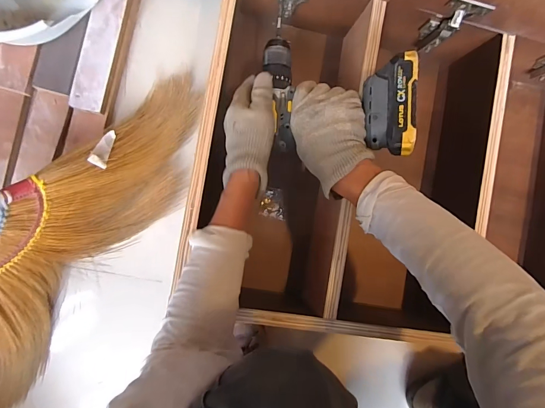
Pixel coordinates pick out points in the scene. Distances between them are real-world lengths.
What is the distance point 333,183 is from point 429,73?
1.197 feet

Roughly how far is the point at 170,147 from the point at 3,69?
263 mm

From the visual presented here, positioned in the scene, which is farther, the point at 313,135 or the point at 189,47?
the point at 189,47

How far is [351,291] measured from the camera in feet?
1.982

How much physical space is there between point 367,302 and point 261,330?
19.6cm

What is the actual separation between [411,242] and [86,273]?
1.657 feet

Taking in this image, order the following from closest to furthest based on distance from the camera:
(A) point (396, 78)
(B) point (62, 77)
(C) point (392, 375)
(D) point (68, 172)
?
(A) point (396, 78), (D) point (68, 172), (B) point (62, 77), (C) point (392, 375)

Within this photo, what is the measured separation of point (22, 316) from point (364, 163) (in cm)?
53.6

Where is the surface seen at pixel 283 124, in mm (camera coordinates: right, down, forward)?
(15, -111, 468)

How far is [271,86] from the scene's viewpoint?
0.454m

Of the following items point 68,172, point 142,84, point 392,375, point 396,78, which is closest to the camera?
point 396,78

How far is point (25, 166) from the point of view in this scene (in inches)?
20.90

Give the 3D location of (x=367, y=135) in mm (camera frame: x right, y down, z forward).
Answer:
(119, -86, 419)

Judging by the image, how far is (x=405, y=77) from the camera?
39.7cm

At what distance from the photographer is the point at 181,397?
267mm

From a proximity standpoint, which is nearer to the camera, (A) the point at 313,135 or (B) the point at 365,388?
(A) the point at 313,135

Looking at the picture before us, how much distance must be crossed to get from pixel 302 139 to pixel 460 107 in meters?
0.329

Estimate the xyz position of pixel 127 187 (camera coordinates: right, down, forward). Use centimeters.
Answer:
(-23.4, -2.6, 54.2)

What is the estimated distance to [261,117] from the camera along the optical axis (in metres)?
0.434

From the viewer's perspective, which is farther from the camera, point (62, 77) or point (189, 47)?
point (189, 47)

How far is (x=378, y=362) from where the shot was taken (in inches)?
25.54

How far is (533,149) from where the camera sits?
0.651 metres

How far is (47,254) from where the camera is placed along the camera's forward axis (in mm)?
498
